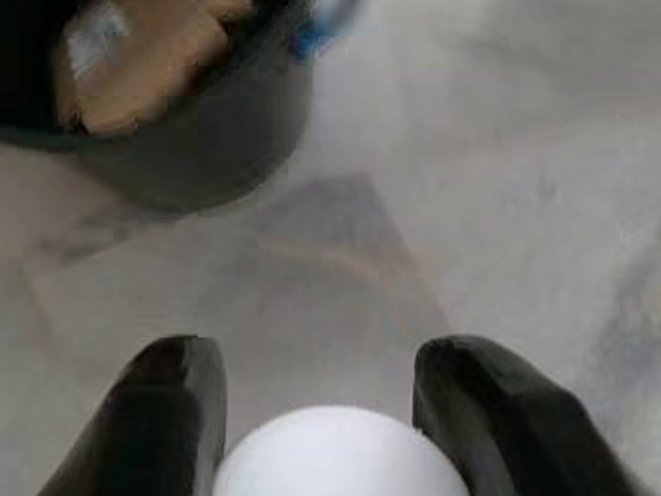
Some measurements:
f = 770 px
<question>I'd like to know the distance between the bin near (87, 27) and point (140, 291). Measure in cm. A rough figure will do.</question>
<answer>approx. 24 centimetres</answer>
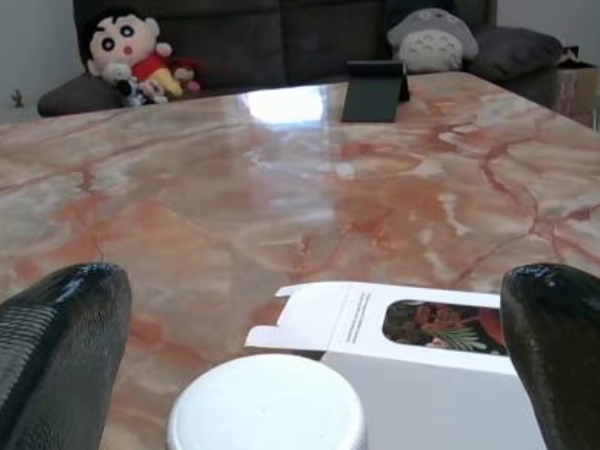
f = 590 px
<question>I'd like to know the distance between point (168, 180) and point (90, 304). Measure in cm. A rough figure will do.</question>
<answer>approx. 52 centimetres</answer>
